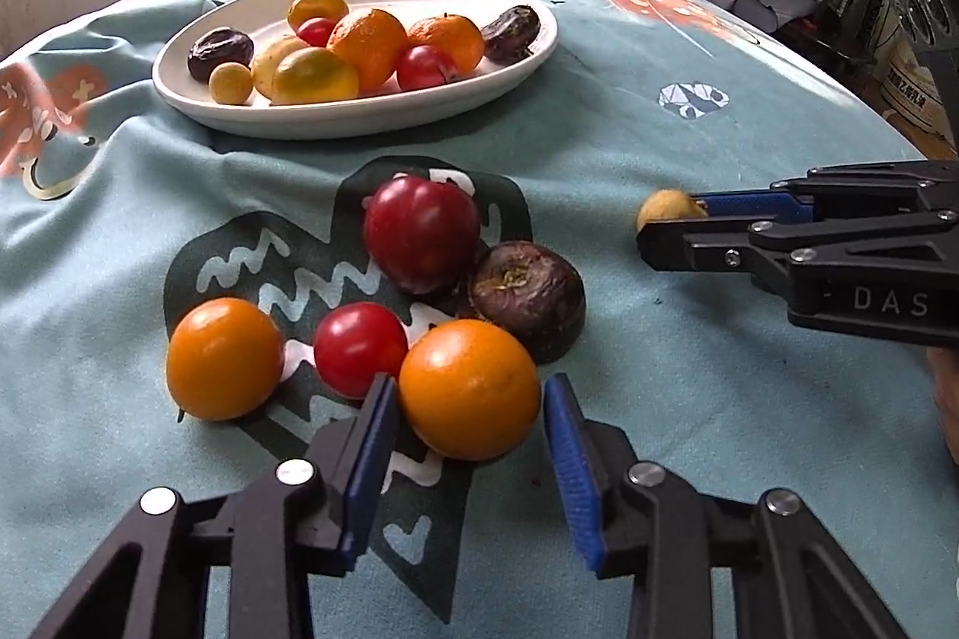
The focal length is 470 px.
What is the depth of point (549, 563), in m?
0.107
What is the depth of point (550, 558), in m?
0.108
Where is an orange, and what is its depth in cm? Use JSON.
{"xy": [469, 388], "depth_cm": 9.9}
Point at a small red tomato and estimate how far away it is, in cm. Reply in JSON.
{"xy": [360, 350], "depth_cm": 12.5}
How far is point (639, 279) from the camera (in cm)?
17.2
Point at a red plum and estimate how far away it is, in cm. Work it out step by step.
Position in the image: (421, 234)
Opposite edges: (419, 296), (423, 178)
Span in pixels = √((423 - 419)² + (296 - 178)²) = 118 px
Real span ≈ 3.9 cm
Distance from the camera = focal length × real span / span in pixels = 470 × 3.9 / 118 = 15.5 cm
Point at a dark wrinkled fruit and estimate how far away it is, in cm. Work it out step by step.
Position in the image: (528, 291)
Opposite edges: (475, 263), (582, 329)
Span in pixels = √((582 - 475)² + (329 - 263)²) = 126 px
Real span ≈ 4.0 cm
Distance from the camera = focal length × real span / span in pixels = 470 × 4.0 / 126 = 14.9 cm
